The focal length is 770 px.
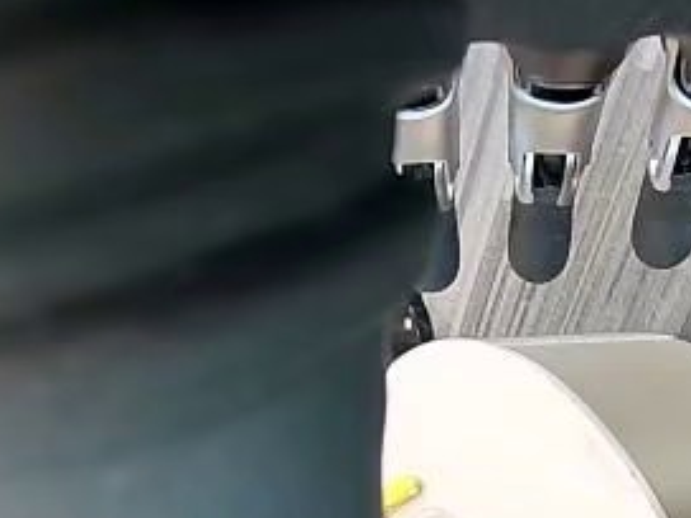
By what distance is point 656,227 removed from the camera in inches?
6.69

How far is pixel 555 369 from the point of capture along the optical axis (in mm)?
534

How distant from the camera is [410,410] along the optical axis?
70.7cm

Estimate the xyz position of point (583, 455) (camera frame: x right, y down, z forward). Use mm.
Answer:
(157, 131, 480)

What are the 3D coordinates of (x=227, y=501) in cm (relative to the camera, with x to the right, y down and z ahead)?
(-0.9, 1.9, 6.1)

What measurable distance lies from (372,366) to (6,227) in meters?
0.03

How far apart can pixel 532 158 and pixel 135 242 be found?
0.12 m

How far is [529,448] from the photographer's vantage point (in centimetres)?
53.5

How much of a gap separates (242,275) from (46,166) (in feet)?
0.04

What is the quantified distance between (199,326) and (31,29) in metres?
0.02

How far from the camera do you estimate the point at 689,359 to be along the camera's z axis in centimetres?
58.8

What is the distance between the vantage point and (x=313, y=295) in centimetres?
6.0

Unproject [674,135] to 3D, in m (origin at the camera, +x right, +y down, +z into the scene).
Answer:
(0.061, -0.023, 0.137)

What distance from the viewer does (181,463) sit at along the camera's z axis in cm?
5.9

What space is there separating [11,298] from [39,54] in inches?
0.62

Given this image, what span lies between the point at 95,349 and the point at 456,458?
1.995 feet

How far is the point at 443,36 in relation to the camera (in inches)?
2.49

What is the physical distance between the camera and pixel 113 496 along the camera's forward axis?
5.9 cm
